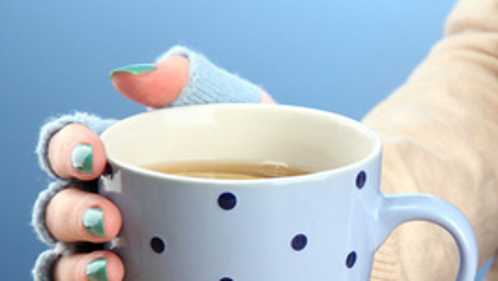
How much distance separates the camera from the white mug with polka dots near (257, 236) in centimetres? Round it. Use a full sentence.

The z-distance from the camera to the white mug with polka dots near (257, 236) is 53 cm.

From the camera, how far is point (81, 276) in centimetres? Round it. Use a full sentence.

The camera sees point (81, 276) at a depth of 57 cm.

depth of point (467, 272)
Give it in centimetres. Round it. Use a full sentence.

The camera's distance to point (467, 272) comes out to 60 cm.

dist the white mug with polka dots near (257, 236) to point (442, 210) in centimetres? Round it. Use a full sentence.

The straight-line distance between the white mug with polka dots near (257, 236) and point (442, 210) is 9 cm.

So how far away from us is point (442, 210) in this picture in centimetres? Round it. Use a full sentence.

From the look of it, point (442, 210) is 58 cm from the camera.

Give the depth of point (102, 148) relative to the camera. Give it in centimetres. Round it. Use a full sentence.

Seen from the camera, point (102, 148) lies at a depth of 55 cm.

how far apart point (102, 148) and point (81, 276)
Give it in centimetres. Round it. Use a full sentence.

The distance from point (102, 148) to point (81, 276) is 5 cm.

